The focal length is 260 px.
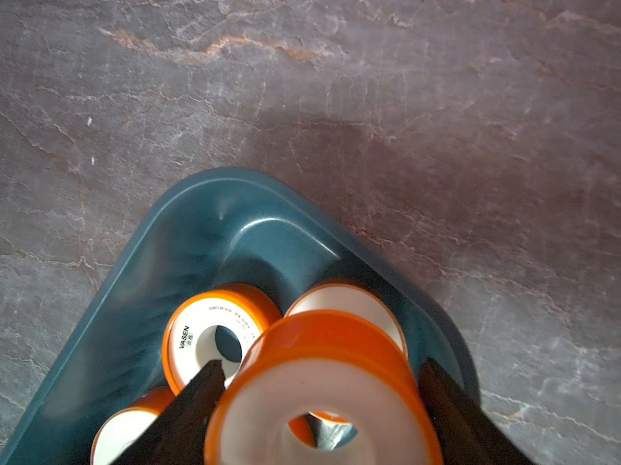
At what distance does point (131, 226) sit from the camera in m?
0.202

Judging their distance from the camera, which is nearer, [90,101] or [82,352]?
[82,352]

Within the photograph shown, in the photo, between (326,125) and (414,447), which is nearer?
(414,447)

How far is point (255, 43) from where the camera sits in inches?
7.16

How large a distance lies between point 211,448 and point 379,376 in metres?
0.052

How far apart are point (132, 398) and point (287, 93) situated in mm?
229

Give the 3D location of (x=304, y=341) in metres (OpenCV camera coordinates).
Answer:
(-0.002, 0.032, 0.083)

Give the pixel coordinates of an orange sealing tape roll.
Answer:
(325, 341)

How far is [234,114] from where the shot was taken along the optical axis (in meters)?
0.185

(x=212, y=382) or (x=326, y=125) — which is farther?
(x=326, y=125)

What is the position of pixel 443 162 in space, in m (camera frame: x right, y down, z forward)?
(0.083, -0.041, 0.159)

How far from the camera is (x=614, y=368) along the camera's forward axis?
0.143 metres

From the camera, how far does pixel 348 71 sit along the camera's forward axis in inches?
6.68

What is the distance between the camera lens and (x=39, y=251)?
21.8 centimetres

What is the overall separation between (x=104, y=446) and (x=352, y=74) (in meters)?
0.272

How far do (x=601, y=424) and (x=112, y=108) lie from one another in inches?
14.73

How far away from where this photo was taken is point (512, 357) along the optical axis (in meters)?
0.153

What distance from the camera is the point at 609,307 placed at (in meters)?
0.143

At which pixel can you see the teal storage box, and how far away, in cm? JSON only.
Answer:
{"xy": [201, 226], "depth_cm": 14.7}
